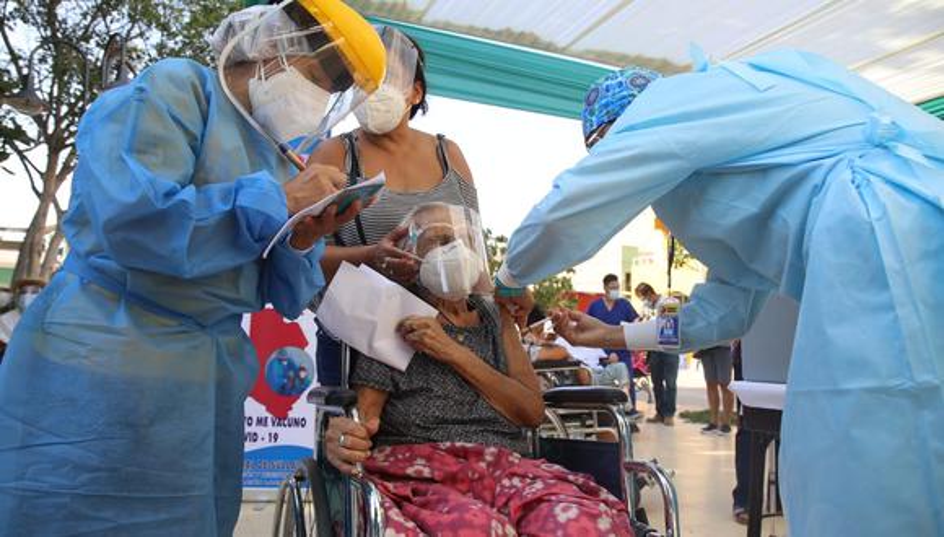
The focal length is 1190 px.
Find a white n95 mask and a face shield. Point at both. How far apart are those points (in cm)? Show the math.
White n95 mask: at (287, 104), depth ≈ 208.9 cm
Face shield: at (393, 85), depth ≈ 264.0 cm
Difference in the image plane ≈ 19.1 cm
Depth difference = 264.0 - 208.9 = 55.1 cm
Straight-line distance = √(difference in the image plane² + depth difference²) = √(19.1² + 55.1²) = 58.3 cm
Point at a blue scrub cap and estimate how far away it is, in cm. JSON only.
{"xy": [614, 96], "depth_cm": 235.2}
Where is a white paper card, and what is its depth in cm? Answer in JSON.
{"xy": [370, 313], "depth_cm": 248.8}
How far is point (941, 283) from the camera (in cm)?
188.2
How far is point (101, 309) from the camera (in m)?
1.911
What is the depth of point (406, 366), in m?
2.525
